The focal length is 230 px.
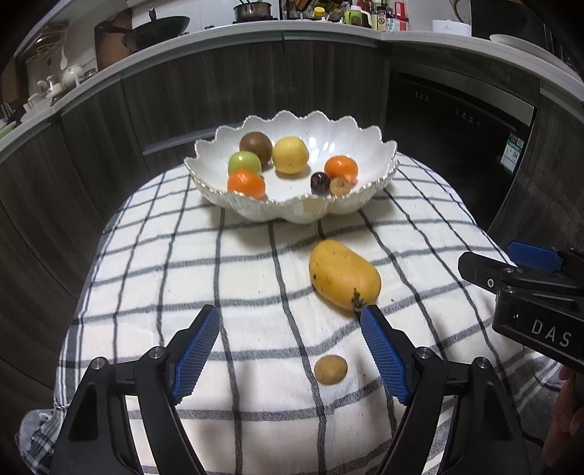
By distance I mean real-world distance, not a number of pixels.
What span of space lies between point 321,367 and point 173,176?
39.9cm

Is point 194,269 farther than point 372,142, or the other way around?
point 372,142

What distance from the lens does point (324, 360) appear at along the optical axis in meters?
0.137

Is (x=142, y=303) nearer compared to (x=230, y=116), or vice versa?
(x=142, y=303)

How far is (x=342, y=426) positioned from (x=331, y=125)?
421 mm

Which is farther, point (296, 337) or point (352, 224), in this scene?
point (352, 224)

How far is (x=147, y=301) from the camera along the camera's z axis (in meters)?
0.187

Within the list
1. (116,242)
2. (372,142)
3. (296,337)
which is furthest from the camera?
(372,142)

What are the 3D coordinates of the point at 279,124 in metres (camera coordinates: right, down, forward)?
(-0.023, -0.210, 0.382)

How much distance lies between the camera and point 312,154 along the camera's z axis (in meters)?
0.376

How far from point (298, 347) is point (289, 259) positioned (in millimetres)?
92

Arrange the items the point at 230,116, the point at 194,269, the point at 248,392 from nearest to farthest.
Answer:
1. the point at 248,392
2. the point at 194,269
3. the point at 230,116

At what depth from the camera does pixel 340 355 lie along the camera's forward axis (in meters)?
0.153

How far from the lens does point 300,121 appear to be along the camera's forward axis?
383 mm

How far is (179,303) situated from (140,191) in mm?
283

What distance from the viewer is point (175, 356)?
60 mm

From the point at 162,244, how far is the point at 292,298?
17.4 centimetres

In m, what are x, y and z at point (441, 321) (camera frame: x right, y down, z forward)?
(0.139, 0.075, 0.164)

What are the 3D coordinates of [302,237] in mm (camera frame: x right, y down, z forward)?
(12, 0, 248)

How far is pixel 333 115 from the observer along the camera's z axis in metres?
0.783

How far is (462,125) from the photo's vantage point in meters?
0.416

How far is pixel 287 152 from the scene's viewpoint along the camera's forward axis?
0.292 metres

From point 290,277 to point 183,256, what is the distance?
0.402 ft
